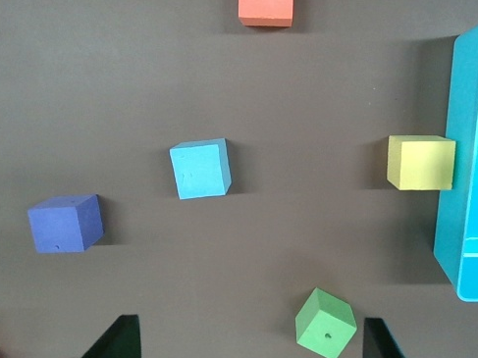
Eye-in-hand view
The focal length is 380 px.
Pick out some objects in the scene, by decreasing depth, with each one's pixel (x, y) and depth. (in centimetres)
dark blue cube: [68, 224]; 47.4 cm
light blue cube: [200, 169]; 45.5 cm
yellow cube: [414, 162]; 45.1 cm

